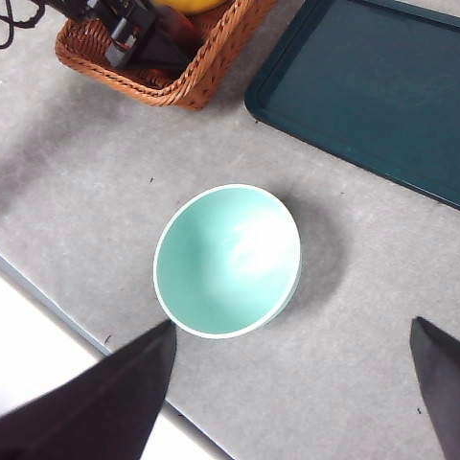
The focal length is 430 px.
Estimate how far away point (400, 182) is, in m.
0.360
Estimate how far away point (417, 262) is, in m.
0.340
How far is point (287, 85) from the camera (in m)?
0.425
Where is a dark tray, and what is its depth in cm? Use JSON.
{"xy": [420, 96], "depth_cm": 38.0}
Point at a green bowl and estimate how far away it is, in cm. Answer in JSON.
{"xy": [229, 262], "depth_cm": 38.7}
